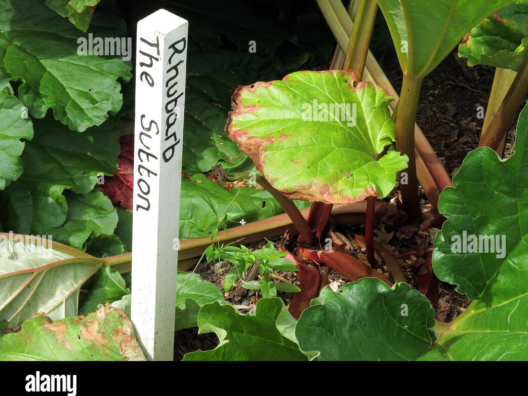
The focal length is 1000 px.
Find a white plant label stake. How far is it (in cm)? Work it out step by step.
Position in the image: (157, 178)
Edge pixels: (151, 357), (162, 9)
Span in pixels = √((162 - 151)² + (357 - 9)²) = 348 px
True span ≈ 33.0 cm
Distance from the camera = focal length × true span / span in pixels = 1000 × 33.0 / 348 = 94.8 cm
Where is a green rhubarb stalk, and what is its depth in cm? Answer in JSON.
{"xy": [524, 79], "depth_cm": 121.9}
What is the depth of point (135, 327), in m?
1.041
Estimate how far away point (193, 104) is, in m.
1.367
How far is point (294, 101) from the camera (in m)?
1.119
